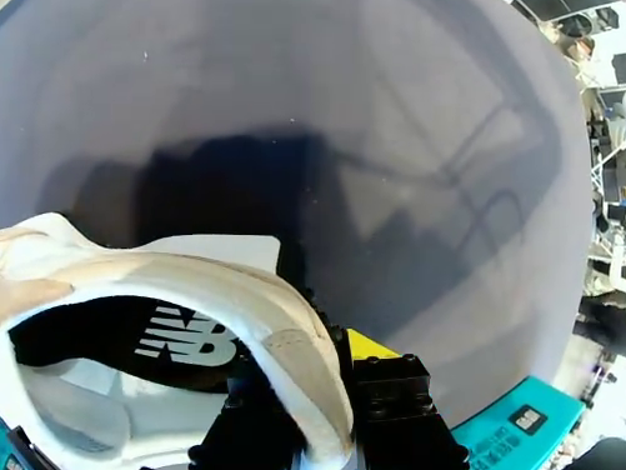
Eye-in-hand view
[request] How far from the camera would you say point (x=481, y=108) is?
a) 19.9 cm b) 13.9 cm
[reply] a
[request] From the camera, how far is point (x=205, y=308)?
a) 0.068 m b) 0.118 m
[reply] a
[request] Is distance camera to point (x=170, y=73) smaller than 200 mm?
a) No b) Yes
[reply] b
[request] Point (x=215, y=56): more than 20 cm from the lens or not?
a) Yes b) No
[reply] b
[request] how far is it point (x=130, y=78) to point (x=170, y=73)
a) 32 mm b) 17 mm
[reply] a
